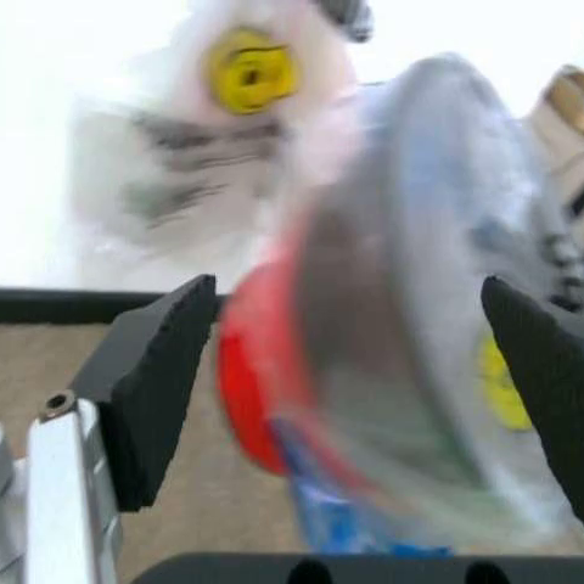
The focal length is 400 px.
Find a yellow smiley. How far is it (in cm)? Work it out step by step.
Position in the image: (251, 69)
Opposite edges: (212, 91), (286, 47)
Size in the image = √((286 - 212)² + (91 - 47)²) = 86 px
Physical size ≈ 8.9 cm
Depth = focal length · physical size / size in the image = 400 · 8.9 / 86 = 41.4 cm
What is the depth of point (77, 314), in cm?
55.5
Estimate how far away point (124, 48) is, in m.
0.33
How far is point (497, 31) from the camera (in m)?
0.53
